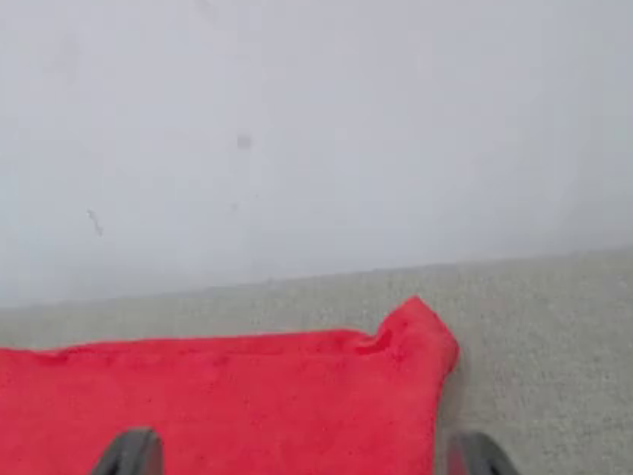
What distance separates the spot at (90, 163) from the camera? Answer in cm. 54.7 centimeters
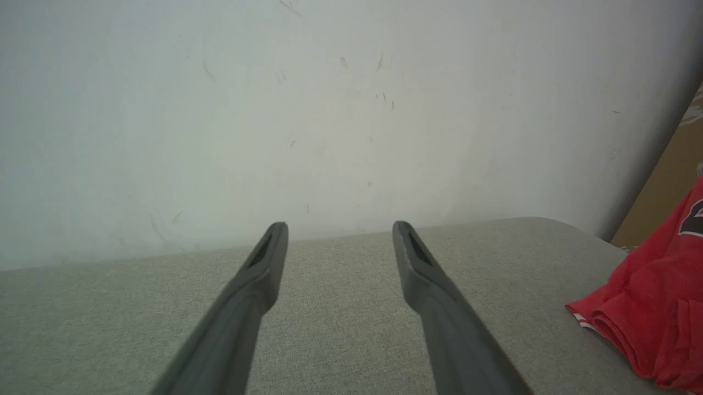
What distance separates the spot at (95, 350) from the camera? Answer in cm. 21.7 centimeters
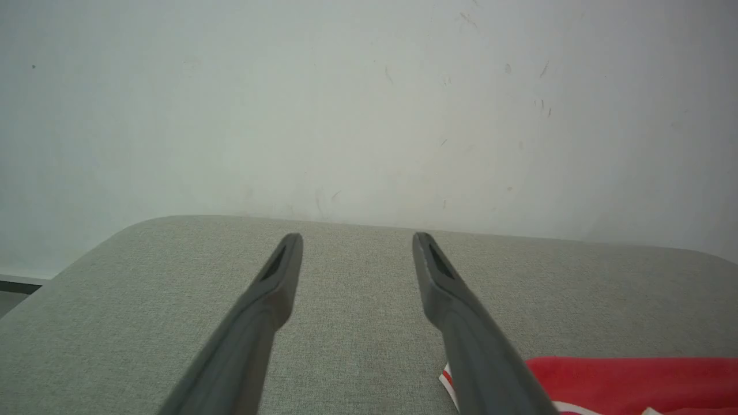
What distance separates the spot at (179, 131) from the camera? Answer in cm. 54.0 centimeters
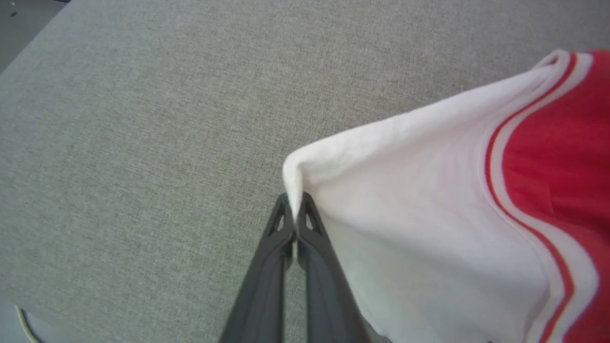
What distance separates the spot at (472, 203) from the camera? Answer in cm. 12.4 centimeters
